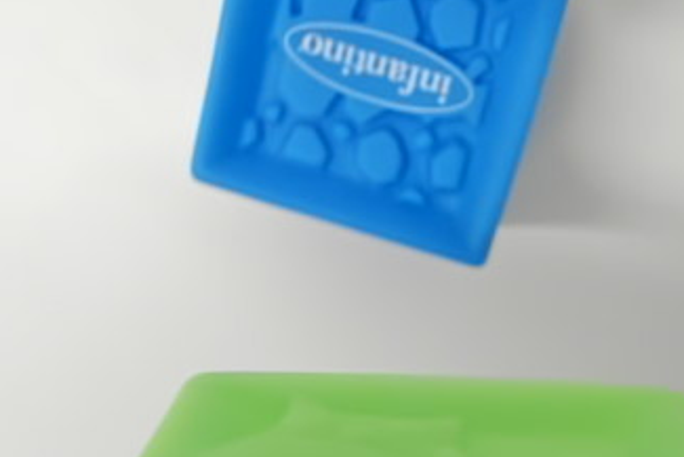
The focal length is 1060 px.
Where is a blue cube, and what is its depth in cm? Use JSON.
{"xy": [388, 32], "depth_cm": 17.7}
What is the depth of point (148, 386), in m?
0.247
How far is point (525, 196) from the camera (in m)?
0.234
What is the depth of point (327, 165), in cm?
18.4
